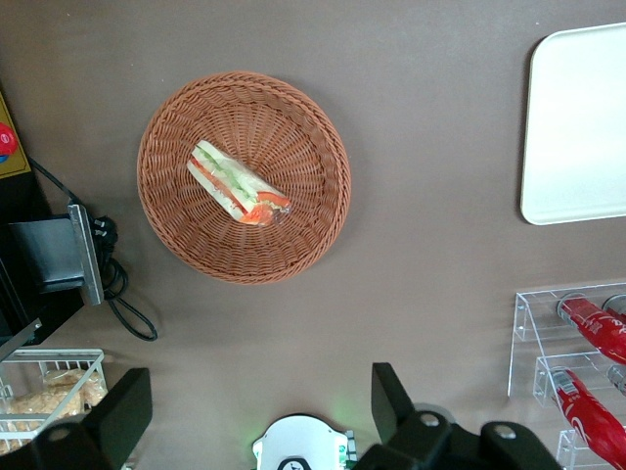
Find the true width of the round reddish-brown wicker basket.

29.4 cm

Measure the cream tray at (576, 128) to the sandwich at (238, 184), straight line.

48.3 cm

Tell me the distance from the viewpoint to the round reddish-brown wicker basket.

57.3 cm

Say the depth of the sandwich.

48.7 cm

